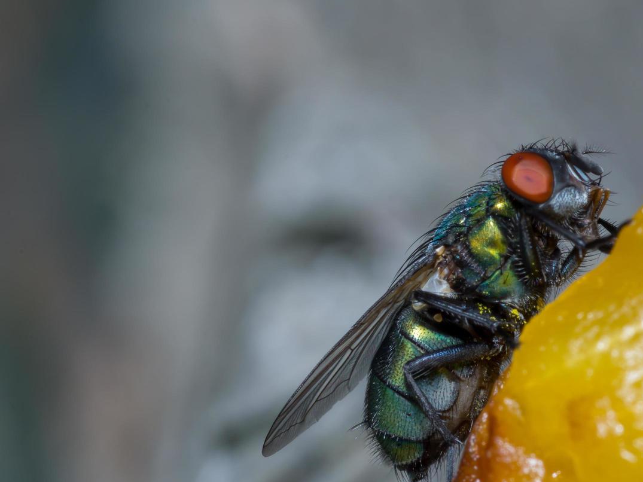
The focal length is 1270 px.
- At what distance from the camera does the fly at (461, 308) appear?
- Looks like 1.2 inches.
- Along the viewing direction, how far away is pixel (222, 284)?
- 1.7 inches.
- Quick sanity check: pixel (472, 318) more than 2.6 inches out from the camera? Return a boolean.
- false
